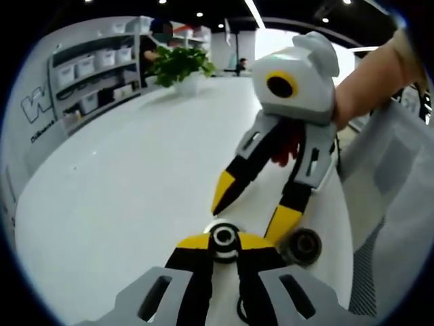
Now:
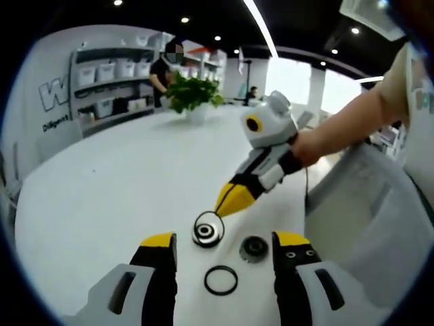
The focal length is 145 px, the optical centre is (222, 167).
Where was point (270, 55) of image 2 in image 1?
[257, 26]
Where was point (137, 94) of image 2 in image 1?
[121, 82]
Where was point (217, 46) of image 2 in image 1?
[200, 23]
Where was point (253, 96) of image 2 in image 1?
[243, 68]
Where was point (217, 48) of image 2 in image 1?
[200, 25]
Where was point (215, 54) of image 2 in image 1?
[199, 30]
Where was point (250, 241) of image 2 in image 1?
[298, 236]
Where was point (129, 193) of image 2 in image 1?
[112, 188]
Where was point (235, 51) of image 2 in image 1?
[219, 25]
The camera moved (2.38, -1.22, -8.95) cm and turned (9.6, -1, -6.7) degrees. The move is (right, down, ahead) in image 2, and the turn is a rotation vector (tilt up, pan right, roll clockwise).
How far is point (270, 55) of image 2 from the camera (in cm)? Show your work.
Same point in image 1: (257, 26)
Lens distortion: too large to triangulate
Depth ≈ 368.7 cm
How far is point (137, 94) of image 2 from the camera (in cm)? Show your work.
Same point in image 1: (121, 82)
Lens distortion: too large to triangulate
Depth ≈ 212.4 cm
